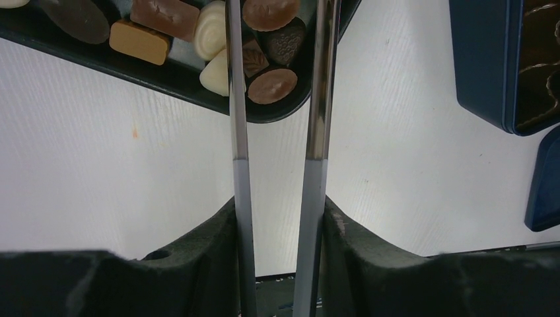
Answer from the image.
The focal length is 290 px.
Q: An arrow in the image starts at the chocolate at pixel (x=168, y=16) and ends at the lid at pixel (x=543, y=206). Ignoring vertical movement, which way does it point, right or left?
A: Right
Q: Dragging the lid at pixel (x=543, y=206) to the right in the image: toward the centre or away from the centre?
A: Away from the centre
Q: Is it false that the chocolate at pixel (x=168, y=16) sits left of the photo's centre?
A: No
